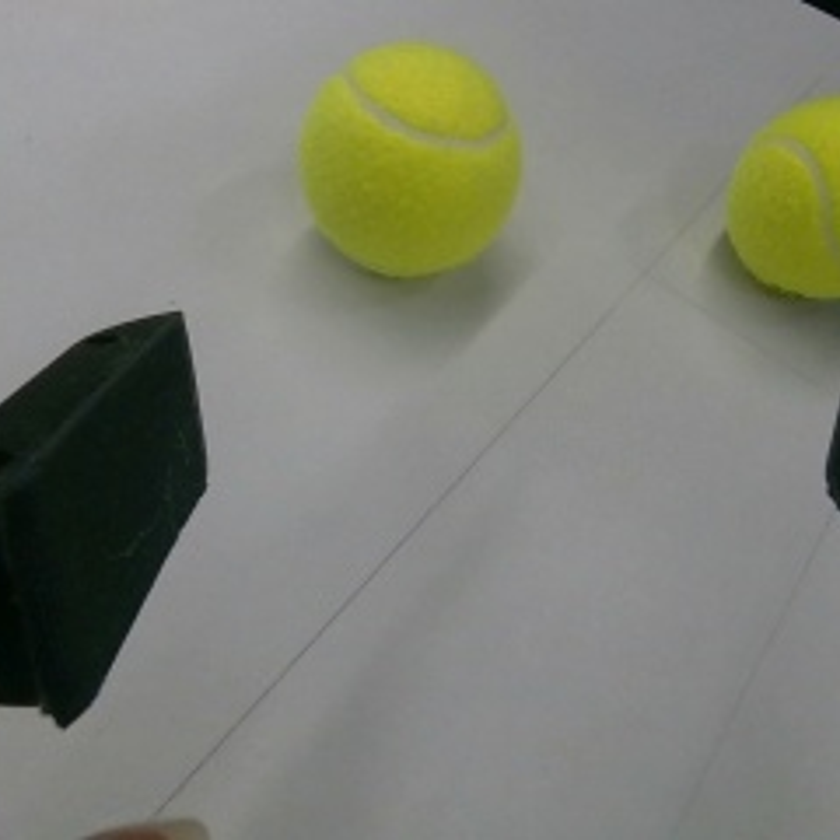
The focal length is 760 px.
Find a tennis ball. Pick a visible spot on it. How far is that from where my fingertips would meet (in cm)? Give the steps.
Where the fingertips would meet: at (502, 387), depth ≈ 10.8 cm
Tennis ball: at (411, 145), depth ≈ 19.9 cm
Ahead = object depth - fingertip depth = 19.9 - 10.8 = 9.1 cm
Right of the fingertips ≈ -2.0 cm
Down from the fingertips ≈ -6.7 cm
Total distance = sqrt(ahead^2 + right^2 + down^2) = sqrt(9.1^2 + (-2.0)^2 + (-6.7)^2) = 11.5 cm
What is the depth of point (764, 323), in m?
0.267
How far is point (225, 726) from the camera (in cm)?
16.7
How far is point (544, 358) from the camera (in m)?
0.241
